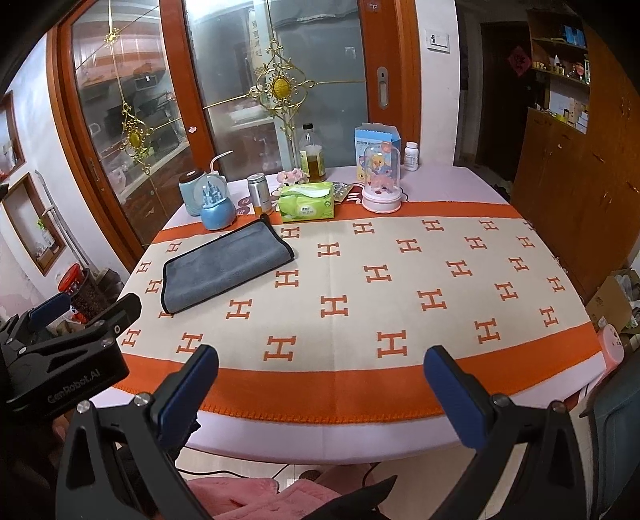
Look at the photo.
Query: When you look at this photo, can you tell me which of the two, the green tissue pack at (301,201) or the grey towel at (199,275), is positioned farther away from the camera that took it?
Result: green tissue pack
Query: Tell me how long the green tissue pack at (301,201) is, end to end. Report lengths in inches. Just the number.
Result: 5.3
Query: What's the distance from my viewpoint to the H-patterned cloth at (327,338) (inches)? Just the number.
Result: 14.8
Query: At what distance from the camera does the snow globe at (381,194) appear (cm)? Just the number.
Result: 58.5
